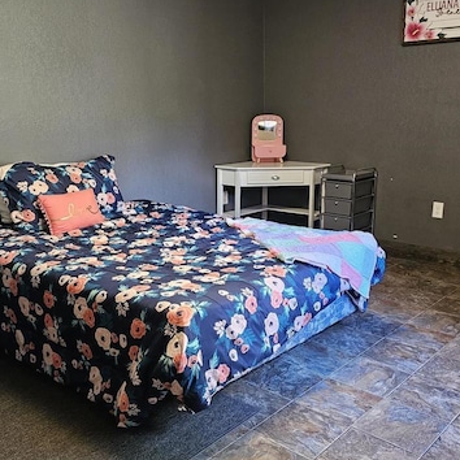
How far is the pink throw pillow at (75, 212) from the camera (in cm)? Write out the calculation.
Edges: (44, 217), (97, 202)
Actual span: about 32.3 cm
Span in pixels = sqrt((97 - 44)^2 + (217 - 202)^2) = 55 px
Focal length: about 530 px
Depth = focal length * actual span / span in pixels = 530 * 32.3 / 55 = 311.3 cm
